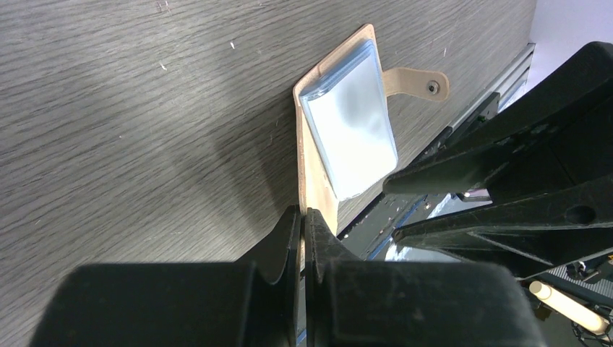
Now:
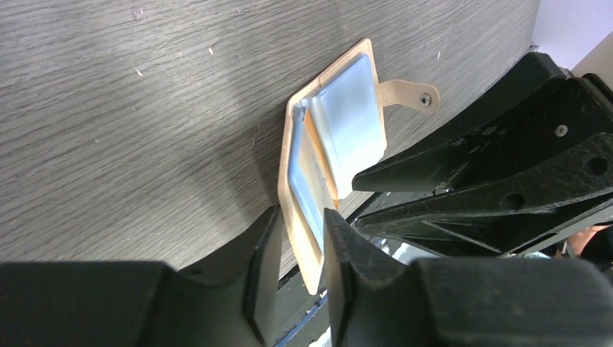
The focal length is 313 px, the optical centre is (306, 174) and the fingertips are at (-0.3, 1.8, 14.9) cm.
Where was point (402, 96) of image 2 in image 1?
[407, 84]
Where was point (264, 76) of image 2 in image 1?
[282, 71]
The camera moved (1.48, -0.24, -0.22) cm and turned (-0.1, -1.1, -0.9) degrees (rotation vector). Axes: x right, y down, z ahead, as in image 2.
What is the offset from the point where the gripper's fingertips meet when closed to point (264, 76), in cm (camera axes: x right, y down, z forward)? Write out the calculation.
Same point in image 1: (282, 71)
Lens distortion: small
Without the rotation = (282, 71) rotated by (0.1, 1.1, 0.9) degrees = (290, 70)
Parallax in x = 290 - 264 = 26 px
Pixels from centre = 290 - 306 = -16 px
Depth = (focal length * move right - pixels from centre * move ahead) / parallax = (313 * 1.48 - (-16) * (-0.22)) / 26 = (463.24 - 3.52) / 26 = 459.72 / 26 = 17.7 cm
Right of the camera = (x - centre x) * depth / focal length = (264 - 306) * 17.7 / 313 = -2.4 cm
Down from the camera = (y - centre y) * depth / focal length = (76 - 174) * 17.7 / 313 = -5.5 cm
Offset = (right, down, depth) - fingertips = (-2.4, -5.5, 17.7) - (-0.3, 1.8, 14.9) = (-2.1, -7.3, 2.8) cm
Would closing now pinch that exact spot? no
